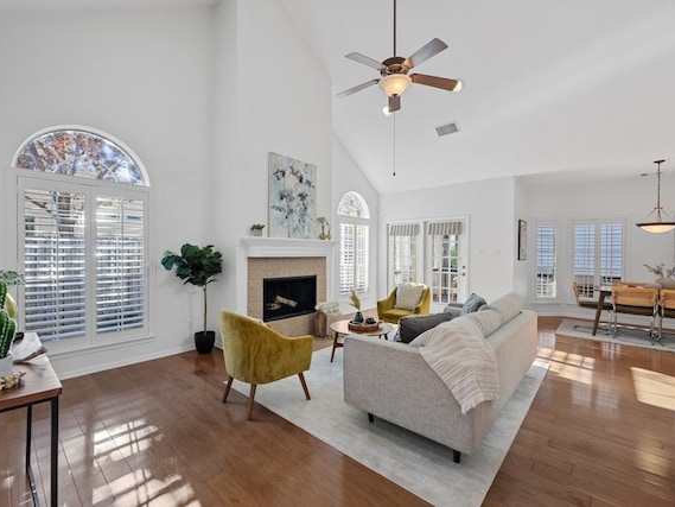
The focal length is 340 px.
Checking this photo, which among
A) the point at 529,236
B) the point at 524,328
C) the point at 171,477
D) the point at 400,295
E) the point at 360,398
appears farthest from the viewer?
the point at 529,236

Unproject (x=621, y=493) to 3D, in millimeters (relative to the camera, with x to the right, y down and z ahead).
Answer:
(1670, 1414, 2047)

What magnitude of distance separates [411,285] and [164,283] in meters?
3.67

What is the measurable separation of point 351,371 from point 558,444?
5.23 feet

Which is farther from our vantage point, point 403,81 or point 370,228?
point 370,228

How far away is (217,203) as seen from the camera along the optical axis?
16.1ft

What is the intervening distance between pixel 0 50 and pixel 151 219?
210 centimetres

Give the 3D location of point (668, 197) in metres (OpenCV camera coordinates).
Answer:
(6.11, -1.03, 6.44)

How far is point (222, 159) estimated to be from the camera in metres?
4.82

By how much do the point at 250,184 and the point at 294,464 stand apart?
11.7ft

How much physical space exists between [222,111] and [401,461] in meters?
4.74

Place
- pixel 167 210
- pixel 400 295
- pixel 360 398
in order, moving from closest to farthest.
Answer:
pixel 360 398 < pixel 167 210 < pixel 400 295

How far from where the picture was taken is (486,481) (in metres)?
2.12

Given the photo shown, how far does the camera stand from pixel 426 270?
773cm

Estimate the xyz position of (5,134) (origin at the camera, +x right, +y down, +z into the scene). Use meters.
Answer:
(-3.31, -1.18, 3.31)

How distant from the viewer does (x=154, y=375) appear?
381 cm

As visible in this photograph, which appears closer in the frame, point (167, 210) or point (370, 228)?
point (167, 210)

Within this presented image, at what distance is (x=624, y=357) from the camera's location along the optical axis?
4585 millimetres

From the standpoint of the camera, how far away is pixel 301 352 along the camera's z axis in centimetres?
307

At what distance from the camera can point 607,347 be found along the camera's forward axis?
5073mm

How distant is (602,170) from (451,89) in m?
4.69

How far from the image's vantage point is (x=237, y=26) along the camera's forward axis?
4569mm

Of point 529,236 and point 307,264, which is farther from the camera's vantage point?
point 529,236
